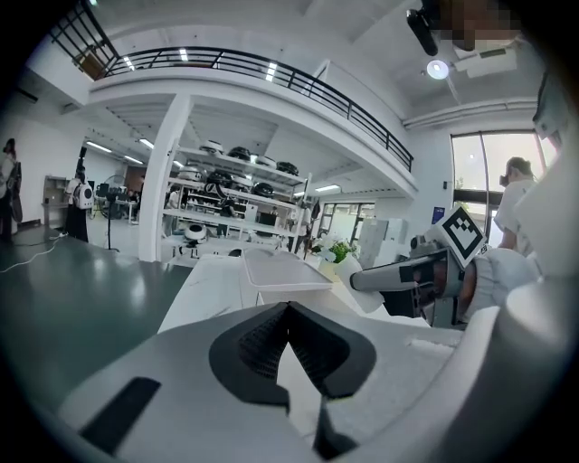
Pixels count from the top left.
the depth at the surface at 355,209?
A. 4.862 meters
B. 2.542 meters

A. 4.862 meters

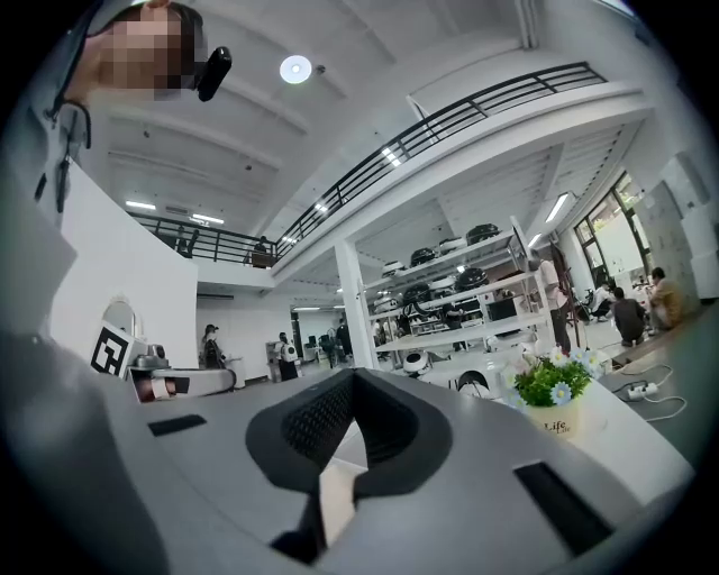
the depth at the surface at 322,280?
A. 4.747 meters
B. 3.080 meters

A. 4.747 meters

